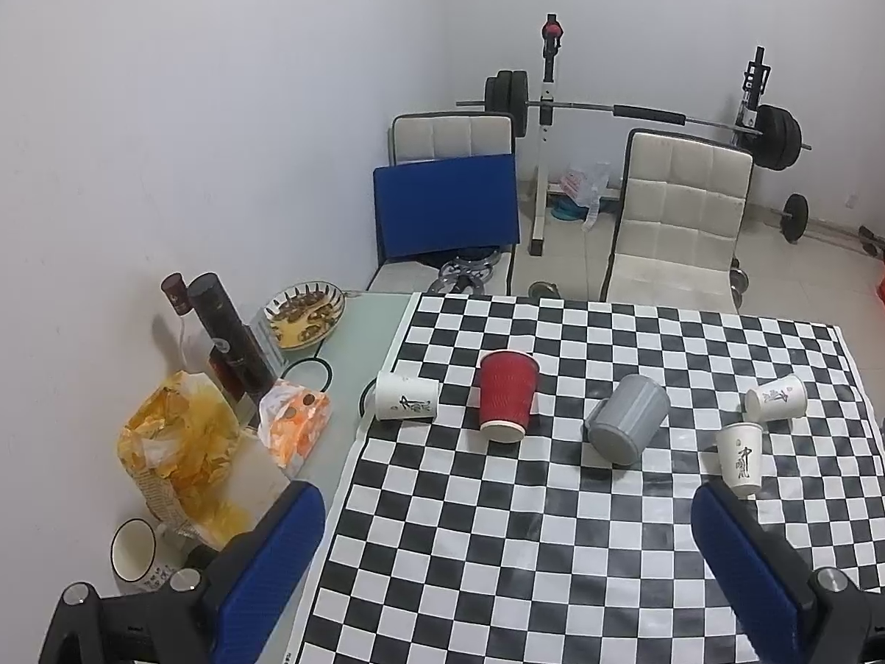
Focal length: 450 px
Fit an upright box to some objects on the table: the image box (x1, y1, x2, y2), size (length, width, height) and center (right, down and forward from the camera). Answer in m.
- gray cup: [584, 375, 670, 467]; [0.107, 0.082, 0.082]; [0.252, 0.128, 0.575] m
- red paper cup: [480, 350, 539, 443]; [0.109, 0.079, 0.082]; [0.093, 0.099, 0.630] m
- white paper cup: [372, 372, 441, 420]; [0.092, 0.051, 0.069]; [-0.051, 0.104, 0.658] m

